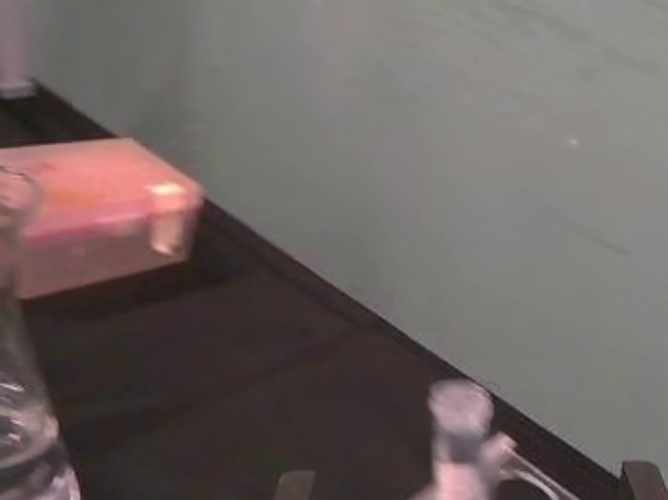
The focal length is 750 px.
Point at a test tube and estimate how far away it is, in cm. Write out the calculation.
Position in the image: (462, 407)
Endpoints: (434, 474), (483, 474)
Span in the image = 483 − 434 = 49 px
Physical span ≈ 1.6 cm
Depth = focal length × physical span / span in the image = 750 × 1.6 / 49 = 24.5 cm
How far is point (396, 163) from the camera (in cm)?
91.4
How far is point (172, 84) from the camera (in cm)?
112.1
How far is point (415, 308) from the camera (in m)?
0.95
